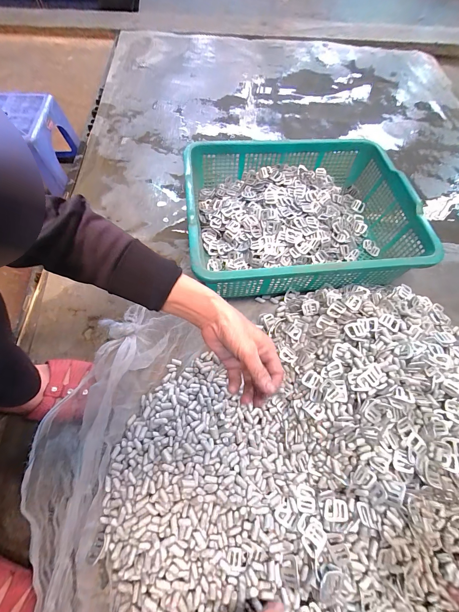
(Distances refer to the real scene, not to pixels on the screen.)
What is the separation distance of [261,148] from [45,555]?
818 mm

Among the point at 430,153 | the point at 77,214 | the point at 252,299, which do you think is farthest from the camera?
the point at 430,153

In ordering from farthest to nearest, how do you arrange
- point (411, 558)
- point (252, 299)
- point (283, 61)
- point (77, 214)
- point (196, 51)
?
point (283, 61)
point (196, 51)
point (252, 299)
point (411, 558)
point (77, 214)

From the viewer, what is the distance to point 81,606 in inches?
13.48

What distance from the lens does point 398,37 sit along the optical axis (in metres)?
1.772

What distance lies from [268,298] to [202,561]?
434mm

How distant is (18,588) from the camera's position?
0.332 meters

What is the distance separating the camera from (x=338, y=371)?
17.48 inches

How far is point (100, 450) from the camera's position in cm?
39.7

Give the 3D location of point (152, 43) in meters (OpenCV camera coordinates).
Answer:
(-0.322, -1.102, 1.114)

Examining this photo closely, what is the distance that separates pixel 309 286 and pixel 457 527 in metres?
0.433

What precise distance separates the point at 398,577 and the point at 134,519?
0.365 m

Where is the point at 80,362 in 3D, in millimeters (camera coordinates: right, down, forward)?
(-258, 99, 461)

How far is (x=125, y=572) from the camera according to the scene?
34.9 centimetres

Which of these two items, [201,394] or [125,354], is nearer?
[125,354]

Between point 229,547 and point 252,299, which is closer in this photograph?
point 229,547

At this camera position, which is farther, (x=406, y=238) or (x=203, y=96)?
(x=203, y=96)

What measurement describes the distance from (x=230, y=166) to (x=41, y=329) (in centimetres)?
55.9

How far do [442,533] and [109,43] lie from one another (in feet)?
6.927

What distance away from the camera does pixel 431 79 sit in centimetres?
141.8

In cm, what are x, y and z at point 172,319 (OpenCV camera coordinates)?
(-10.9, 2.6, 51.0)

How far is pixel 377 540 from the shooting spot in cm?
36.0

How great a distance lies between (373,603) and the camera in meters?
0.344
